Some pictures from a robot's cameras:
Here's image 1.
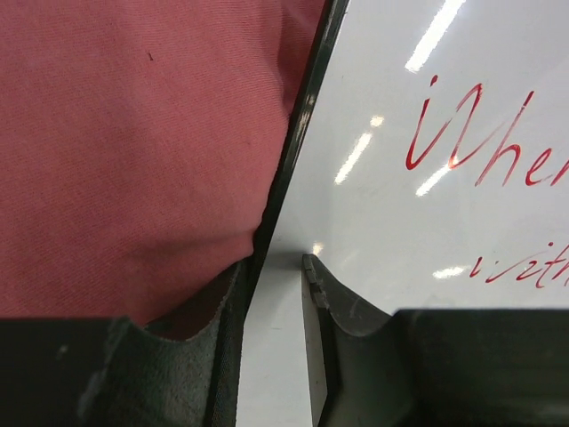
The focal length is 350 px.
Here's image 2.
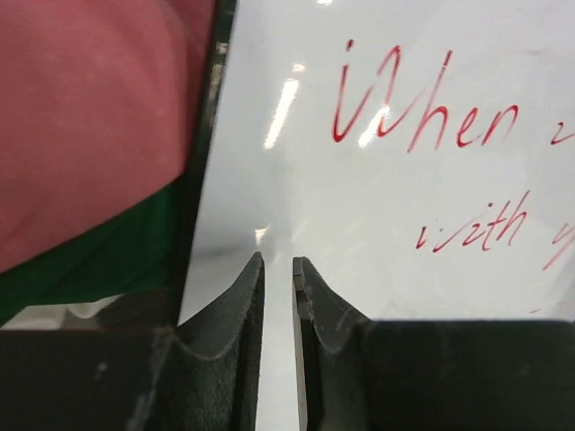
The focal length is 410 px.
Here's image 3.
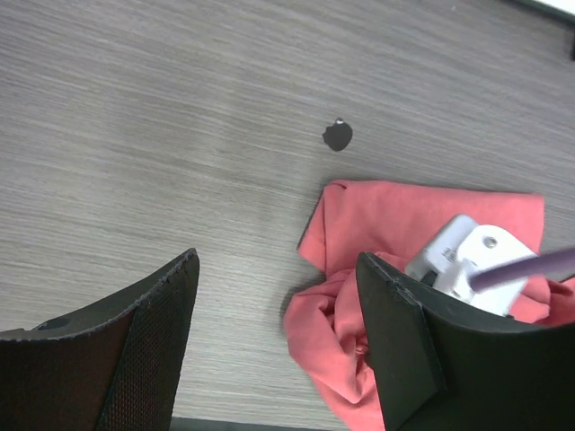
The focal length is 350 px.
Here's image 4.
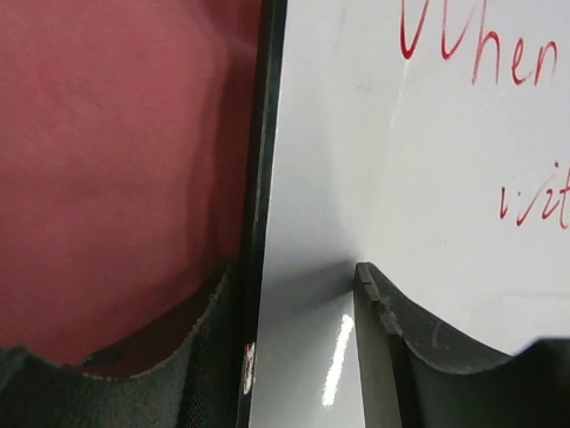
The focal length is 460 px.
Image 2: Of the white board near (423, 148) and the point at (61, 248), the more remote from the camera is the white board near (423, 148).
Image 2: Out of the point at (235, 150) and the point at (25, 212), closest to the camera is the point at (25, 212).
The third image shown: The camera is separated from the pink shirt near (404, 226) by 0.32 m.
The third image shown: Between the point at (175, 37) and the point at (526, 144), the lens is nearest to the point at (175, 37).
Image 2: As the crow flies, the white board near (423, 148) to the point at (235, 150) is 0.09 m.
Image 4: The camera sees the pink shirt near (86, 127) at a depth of 0.12 m.
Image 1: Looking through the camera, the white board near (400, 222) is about 0.17 m away.
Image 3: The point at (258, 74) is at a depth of 0.30 m.
